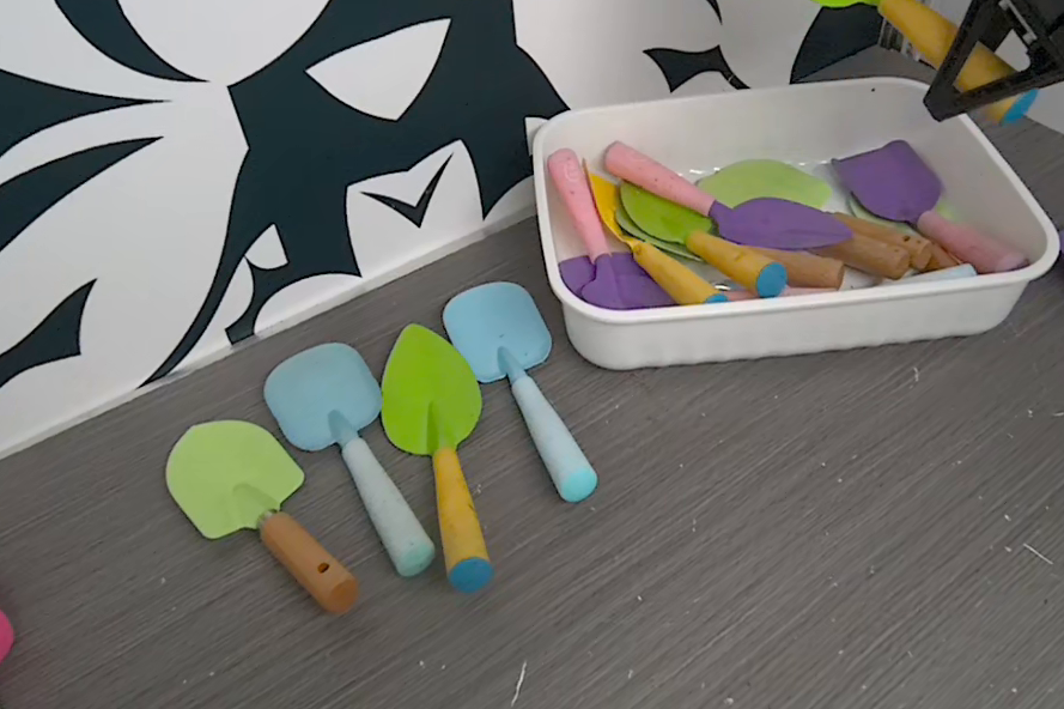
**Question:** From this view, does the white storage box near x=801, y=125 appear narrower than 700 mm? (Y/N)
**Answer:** Y

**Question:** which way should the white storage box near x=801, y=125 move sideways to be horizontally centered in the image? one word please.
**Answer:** left

